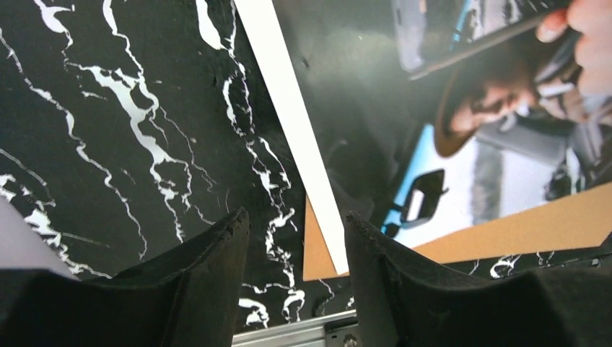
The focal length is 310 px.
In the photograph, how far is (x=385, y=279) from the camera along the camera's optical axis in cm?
7.5

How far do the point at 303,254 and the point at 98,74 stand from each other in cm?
18.7

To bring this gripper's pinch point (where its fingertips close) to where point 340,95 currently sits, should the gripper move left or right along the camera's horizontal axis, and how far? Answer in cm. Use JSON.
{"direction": "right", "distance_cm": 2.6}

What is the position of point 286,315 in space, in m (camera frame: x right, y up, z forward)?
(-0.014, -0.138, 0.310)

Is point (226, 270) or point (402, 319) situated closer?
point (402, 319)

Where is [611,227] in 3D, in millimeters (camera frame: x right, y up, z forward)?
(301, -49, 299)

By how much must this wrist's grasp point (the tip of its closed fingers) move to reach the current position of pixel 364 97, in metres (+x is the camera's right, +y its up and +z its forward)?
(0.041, 0.064, 0.036)

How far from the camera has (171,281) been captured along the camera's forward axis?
0.06 metres

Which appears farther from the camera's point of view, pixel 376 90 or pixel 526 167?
pixel 526 167

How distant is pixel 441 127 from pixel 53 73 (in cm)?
22.3

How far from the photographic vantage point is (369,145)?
0.20 m

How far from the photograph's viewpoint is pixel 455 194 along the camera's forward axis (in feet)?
0.79

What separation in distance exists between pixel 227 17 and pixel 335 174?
11.5cm

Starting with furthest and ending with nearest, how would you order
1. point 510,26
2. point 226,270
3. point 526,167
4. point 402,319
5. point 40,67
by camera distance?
1. point 526,167
2. point 510,26
3. point 40,67
4. point 226,270
5. point 402,319

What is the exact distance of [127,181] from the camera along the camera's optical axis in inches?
7.73

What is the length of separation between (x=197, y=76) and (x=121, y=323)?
143 mm

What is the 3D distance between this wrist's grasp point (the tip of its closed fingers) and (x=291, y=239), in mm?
104

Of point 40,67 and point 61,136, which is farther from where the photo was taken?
point 61,136

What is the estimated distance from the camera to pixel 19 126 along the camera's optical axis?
0.548ft

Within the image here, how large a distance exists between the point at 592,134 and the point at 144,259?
0.35 meters

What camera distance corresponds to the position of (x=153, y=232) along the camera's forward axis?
223 millimetres

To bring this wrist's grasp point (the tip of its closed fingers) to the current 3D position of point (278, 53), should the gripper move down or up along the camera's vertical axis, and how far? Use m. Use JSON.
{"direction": "up", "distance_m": 0.082}

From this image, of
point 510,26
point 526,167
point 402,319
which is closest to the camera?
point 402,319

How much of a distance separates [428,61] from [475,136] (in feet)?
0.23

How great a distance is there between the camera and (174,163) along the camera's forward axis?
0.19 m

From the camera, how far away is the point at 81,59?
0.502ft

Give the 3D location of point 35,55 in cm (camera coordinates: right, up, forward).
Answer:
(-12.8, 5.9, 14.9)
